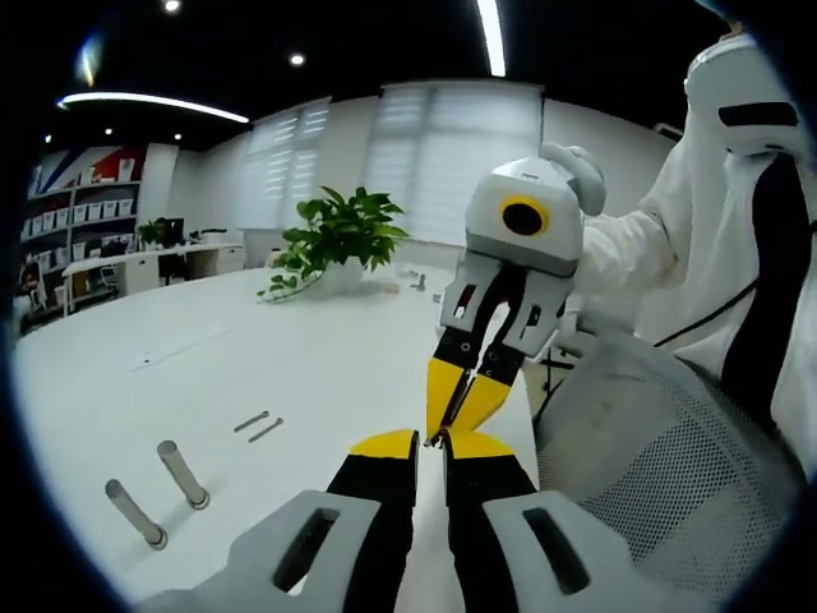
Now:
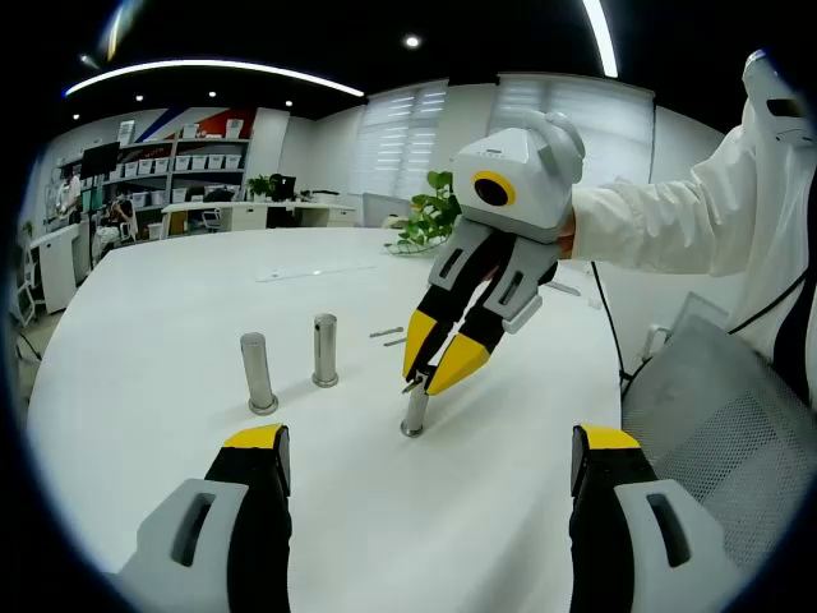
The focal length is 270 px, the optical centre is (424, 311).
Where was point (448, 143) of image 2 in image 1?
[330, 164]
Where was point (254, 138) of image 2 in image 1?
[145, 178]
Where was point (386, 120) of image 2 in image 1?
[270, 146]
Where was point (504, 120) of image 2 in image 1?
[388, 133]
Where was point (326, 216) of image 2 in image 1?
[215, 257]
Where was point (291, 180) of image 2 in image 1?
[179, 222]
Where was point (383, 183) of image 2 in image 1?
[268, 214]
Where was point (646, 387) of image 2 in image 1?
[564, 412]
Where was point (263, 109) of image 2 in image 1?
[154, 144]
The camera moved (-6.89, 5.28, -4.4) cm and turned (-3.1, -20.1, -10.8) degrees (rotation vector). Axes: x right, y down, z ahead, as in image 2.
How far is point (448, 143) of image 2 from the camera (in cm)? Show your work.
In image 1: (330, 164)
Lens distortion: too large to triangulate
Depth ~ 277.2 cm
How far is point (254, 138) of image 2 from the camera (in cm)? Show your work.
In image 1: (145, 178)
Lens distortion: too large to triangulate
Depth ~ 371.9 cm
